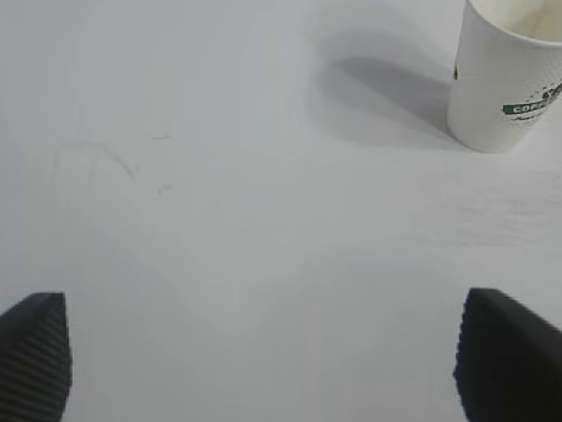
How far would I have to move to get from pixel (550, 46) to pixel (74, 248) in a straight line? In cm, please. Format: JSON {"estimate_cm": 29.9}
How far would I have to move to get from pixel (150, 395) to pixel (55, 34) in a straight line? In cm, please. Format: JSON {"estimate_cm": 30.8}
How far would I have to move to get from pixel (81, 68) to pixel (473, 407) in a straight line? In cm, please. Format: JSON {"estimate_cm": 43.8}
